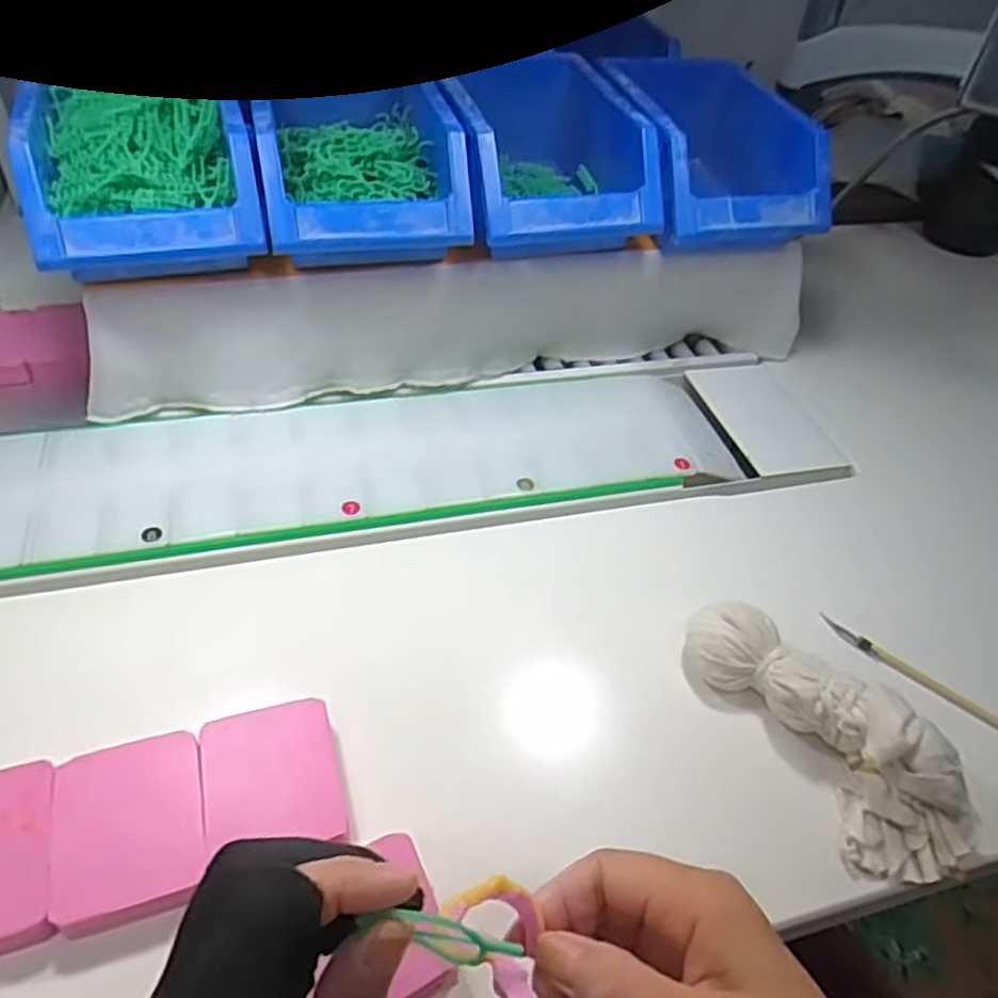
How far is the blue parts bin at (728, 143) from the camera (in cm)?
57.0
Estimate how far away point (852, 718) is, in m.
0.349
